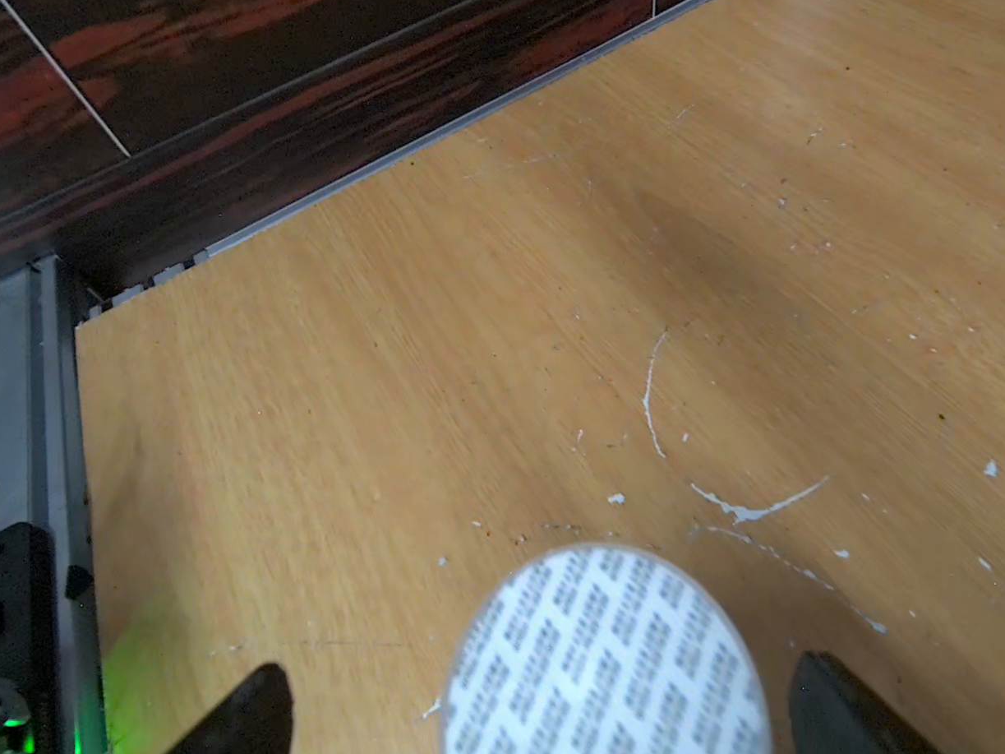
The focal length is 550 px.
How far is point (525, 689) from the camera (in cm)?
9.4
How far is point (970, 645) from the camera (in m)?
0.190
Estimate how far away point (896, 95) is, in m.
0.354
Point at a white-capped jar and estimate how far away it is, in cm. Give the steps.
Location: (605, 706)
Edge pixels: (440, 709), (766, 709)
Size in pixels = 766 − 440 = 326 px
True size ≈ 5.4 cm
Depth = focal length × true size ÷ size in pixels = 550 × 5.4 ÷ 326 = 9.1 cm
